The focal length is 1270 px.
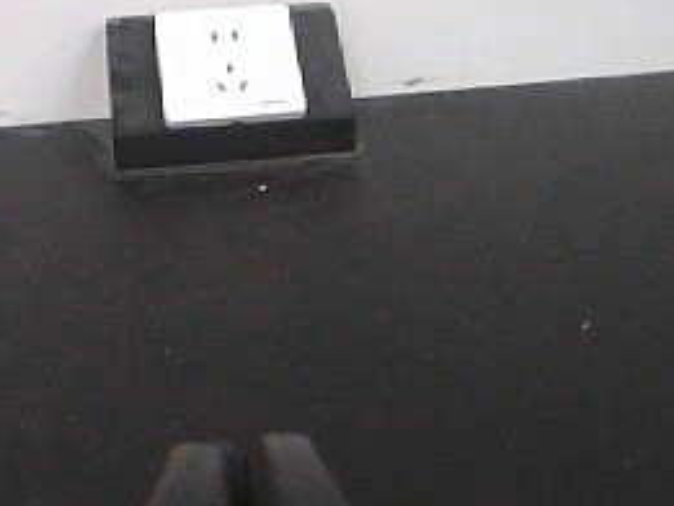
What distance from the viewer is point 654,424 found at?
52.7 cm

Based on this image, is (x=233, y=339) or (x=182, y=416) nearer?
(x=182, y=416)

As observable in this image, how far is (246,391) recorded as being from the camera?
1.801ft

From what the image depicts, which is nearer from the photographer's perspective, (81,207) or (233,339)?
(233,339)

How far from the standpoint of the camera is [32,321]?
23.63 inches

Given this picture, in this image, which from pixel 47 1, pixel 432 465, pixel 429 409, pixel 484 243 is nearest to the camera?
pixel 432 465

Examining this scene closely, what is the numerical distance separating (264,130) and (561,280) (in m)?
0.213

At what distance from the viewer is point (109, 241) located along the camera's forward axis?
67.3 cm

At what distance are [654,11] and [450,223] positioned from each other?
0.901ft

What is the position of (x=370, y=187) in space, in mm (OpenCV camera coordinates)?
(19, -38, 726)

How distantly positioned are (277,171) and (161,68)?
9.7 cm

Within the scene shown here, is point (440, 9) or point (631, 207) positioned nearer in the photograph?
point (631, 207)

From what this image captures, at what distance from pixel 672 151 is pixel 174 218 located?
29.7 centimetres

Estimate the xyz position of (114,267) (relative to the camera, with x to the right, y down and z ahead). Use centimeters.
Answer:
(-11.4, 0.7, 64.7)

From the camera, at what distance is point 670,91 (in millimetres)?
850

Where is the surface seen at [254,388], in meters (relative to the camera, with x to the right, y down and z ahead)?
(-0.036, 0.059, 0.551)

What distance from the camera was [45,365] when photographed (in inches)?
22.27

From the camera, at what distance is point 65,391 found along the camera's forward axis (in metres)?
0.549

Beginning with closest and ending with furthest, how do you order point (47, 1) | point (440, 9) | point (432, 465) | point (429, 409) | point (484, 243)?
point (432, 465) → point (429, 409) → point (484, 243) → point (47, 1) → point (440, 9)

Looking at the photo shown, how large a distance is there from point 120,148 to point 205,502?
658 millimetres

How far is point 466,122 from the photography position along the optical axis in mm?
810

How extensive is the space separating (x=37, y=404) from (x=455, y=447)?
0.583 feet

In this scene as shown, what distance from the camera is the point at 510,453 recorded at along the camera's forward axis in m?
0.511
